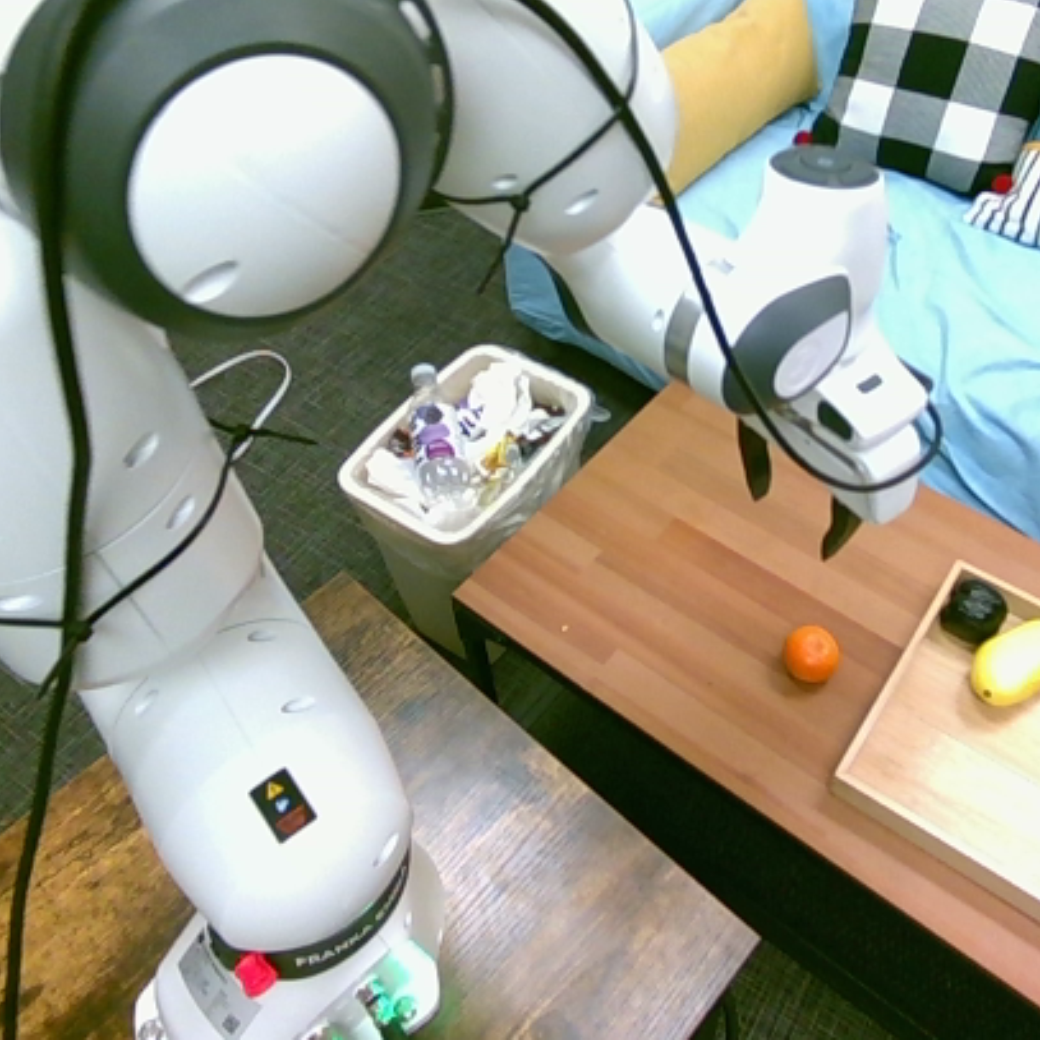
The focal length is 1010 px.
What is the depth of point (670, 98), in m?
0.437
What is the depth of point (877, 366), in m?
0.720
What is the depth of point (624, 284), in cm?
65.5
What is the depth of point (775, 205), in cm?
63.1
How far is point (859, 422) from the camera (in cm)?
69.5
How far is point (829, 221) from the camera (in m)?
0.623
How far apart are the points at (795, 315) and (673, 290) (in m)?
0.078
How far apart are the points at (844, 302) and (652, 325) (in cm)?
12.0
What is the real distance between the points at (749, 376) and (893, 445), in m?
0.160
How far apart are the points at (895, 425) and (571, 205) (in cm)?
35.7
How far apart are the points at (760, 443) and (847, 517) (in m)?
0.102
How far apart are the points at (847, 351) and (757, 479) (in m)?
0.220
